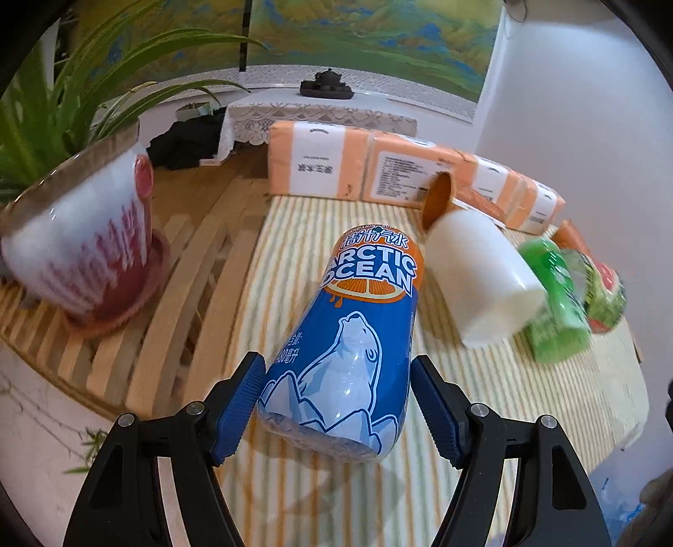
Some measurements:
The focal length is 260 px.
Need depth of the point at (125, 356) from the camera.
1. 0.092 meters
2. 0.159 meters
2.
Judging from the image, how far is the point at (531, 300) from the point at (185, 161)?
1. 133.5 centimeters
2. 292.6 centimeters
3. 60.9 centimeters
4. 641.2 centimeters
1.
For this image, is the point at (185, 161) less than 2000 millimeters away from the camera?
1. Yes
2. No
1.
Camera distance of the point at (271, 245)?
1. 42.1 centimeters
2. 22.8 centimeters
2.
